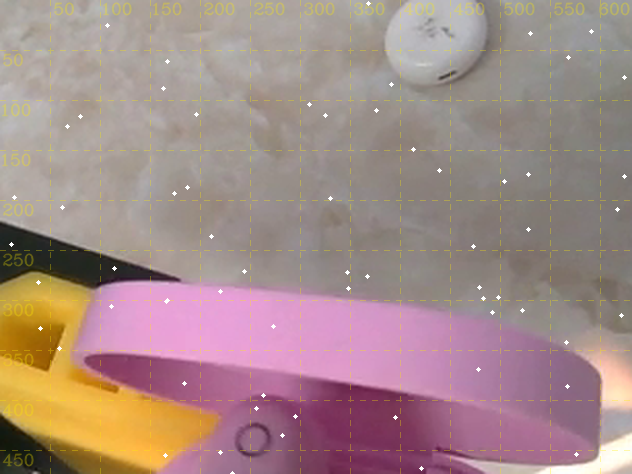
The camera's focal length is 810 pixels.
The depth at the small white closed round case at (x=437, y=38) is sixteen inches.
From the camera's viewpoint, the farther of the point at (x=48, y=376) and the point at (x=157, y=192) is the point at (x=157, y=192).
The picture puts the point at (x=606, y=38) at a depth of fifteen inches.
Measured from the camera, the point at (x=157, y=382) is four inches away.
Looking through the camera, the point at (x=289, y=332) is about three inches away.
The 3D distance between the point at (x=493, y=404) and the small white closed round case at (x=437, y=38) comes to fourteen inches.
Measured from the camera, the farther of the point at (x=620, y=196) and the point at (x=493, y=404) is the point at (x=620, y=196).
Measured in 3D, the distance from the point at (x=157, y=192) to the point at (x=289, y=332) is fifteen inches.
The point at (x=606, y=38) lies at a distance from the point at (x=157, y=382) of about fourteen inches.
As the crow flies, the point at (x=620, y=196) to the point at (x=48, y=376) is twelve inches.
